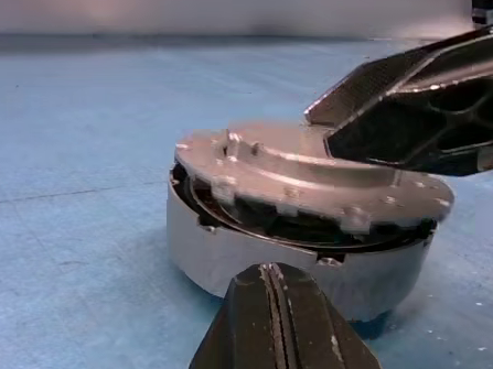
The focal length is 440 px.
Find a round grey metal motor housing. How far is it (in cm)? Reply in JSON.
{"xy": [356, 228], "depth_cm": 10.8}
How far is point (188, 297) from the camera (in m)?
0.14
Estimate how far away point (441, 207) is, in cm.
11.6
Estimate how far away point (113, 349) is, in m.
0.12
